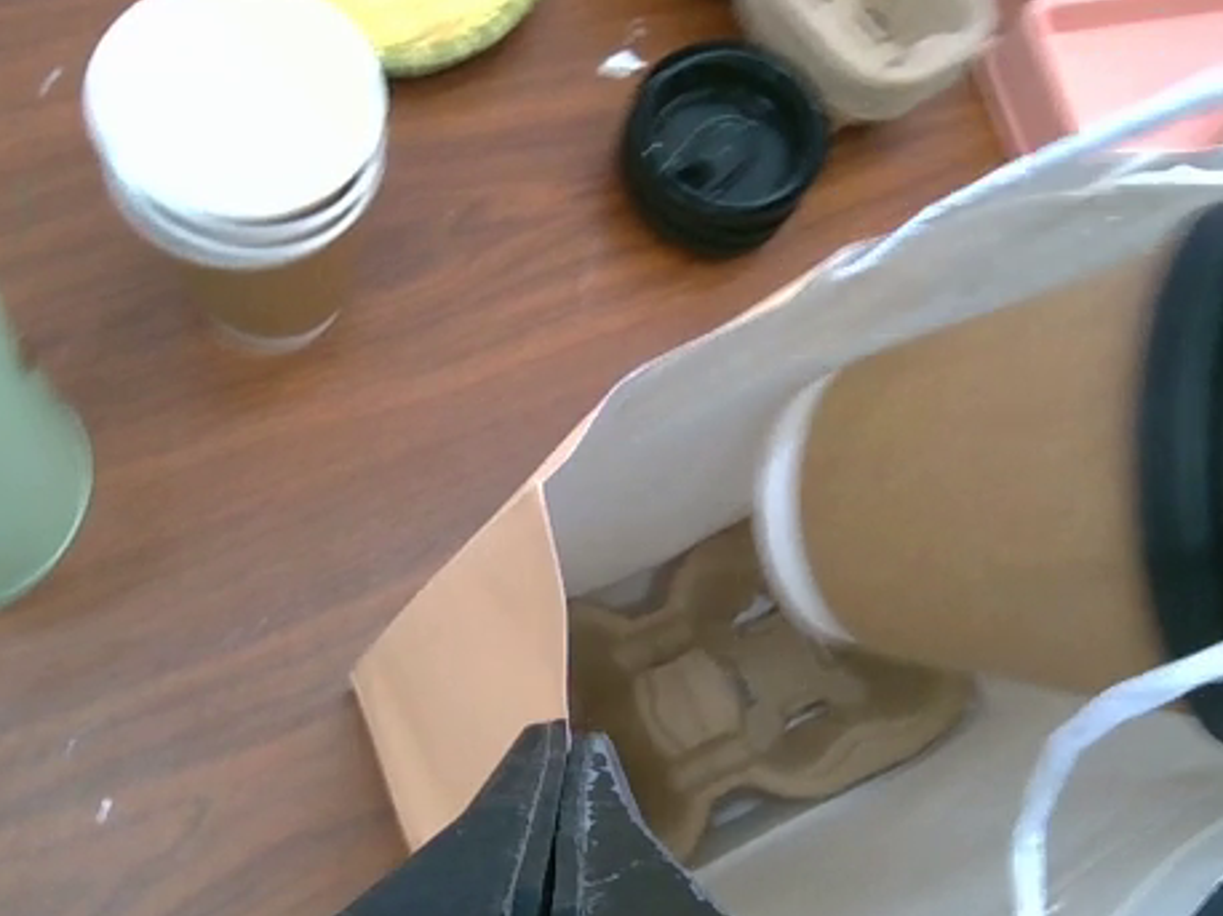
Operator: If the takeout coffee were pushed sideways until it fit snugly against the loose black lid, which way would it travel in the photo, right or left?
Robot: left
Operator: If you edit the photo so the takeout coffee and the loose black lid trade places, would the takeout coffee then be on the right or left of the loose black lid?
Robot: left
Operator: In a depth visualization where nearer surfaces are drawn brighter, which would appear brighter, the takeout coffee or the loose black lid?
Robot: the takeout coffee
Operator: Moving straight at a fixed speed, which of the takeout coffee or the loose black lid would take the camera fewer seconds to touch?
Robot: the takeout coffee
